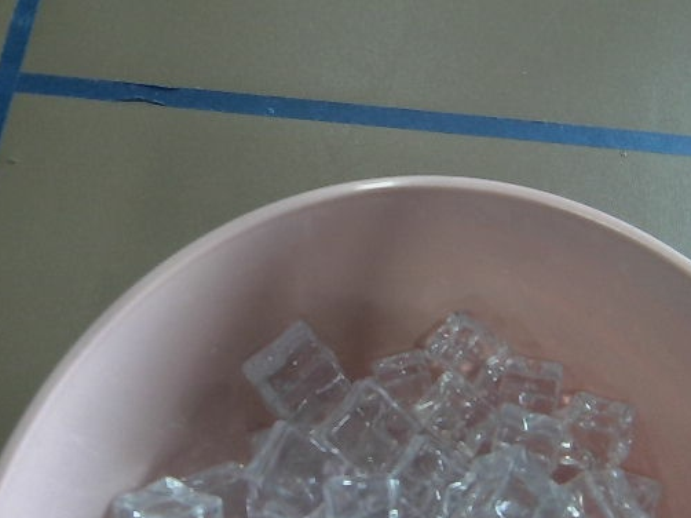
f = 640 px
Any idea how wide the ice @ (302, 382) is? Tell me briefly.
Best guess: 26 millimeters.
i need the depth for the ice @ (302, 382)
Tell me briefly.
Around 200 millimeters.
